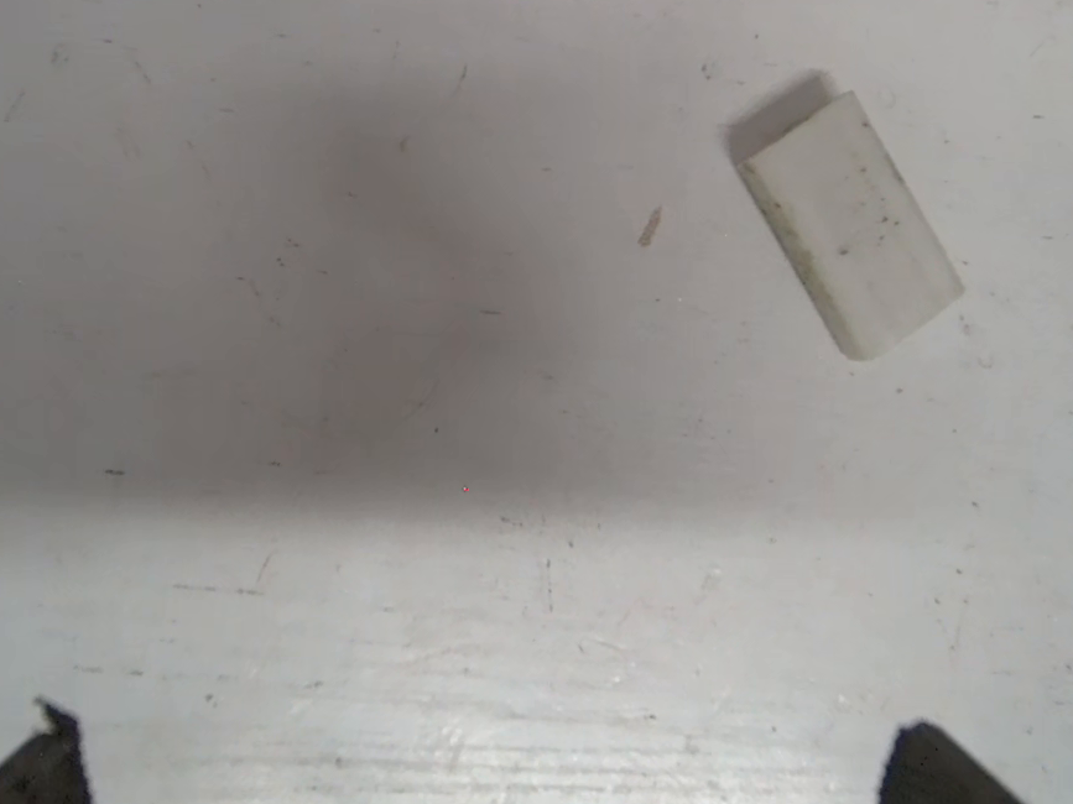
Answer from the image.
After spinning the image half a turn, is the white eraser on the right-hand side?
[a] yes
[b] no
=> [b] no
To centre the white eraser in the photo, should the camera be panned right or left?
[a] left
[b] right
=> [b] right
